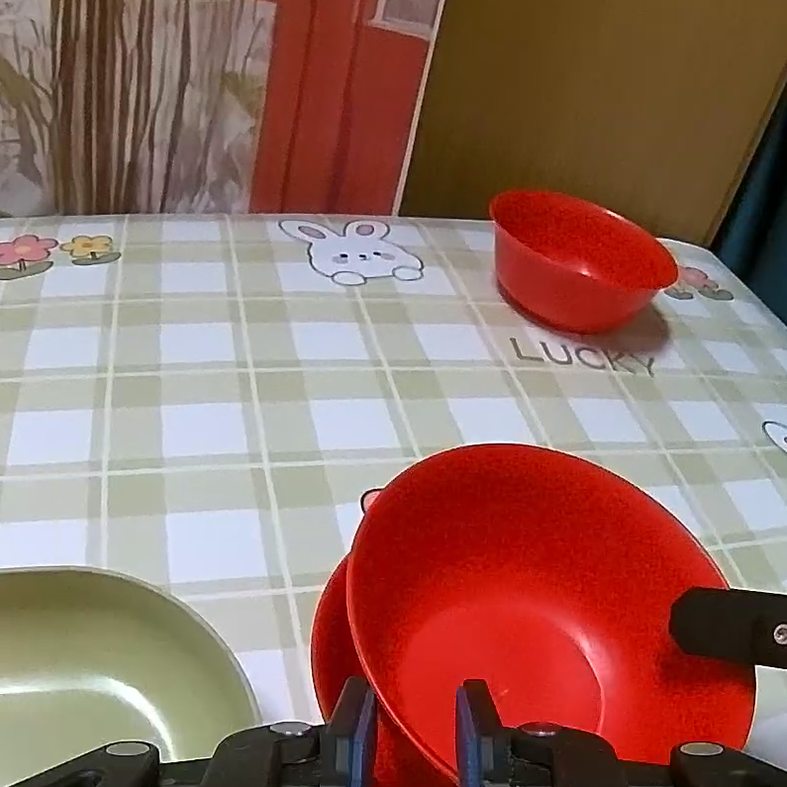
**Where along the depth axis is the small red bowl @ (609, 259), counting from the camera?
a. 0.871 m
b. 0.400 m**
b

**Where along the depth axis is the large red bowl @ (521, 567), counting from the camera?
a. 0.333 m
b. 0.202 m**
b

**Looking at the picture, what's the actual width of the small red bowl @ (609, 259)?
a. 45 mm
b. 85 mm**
b

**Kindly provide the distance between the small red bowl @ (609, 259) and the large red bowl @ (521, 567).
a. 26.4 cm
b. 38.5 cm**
a

